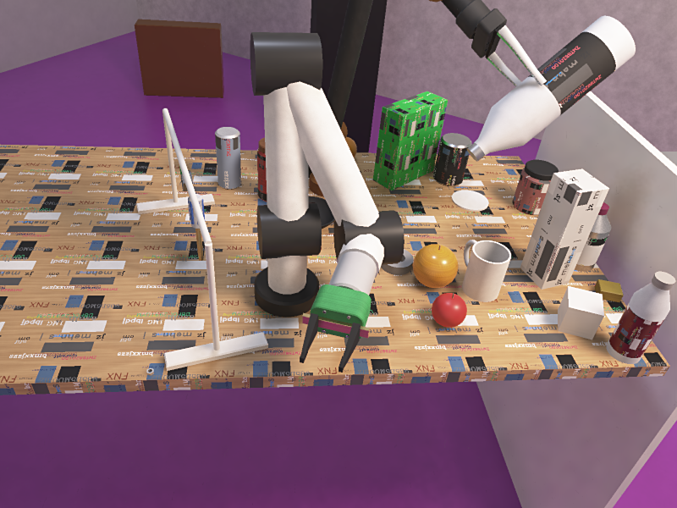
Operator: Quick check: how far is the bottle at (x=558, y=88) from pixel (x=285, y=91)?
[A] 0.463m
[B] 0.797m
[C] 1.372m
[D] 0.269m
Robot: A
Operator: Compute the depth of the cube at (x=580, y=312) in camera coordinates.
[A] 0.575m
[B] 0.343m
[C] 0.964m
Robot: C
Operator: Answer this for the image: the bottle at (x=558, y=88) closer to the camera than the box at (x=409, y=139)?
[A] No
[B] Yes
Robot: B
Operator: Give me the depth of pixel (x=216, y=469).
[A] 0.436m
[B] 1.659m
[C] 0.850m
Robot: B
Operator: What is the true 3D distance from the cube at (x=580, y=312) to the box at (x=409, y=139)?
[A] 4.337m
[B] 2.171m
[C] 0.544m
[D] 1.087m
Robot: C
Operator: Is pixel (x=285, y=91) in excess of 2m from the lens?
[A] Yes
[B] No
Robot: B
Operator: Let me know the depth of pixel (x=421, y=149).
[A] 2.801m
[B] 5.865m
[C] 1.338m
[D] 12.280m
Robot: C
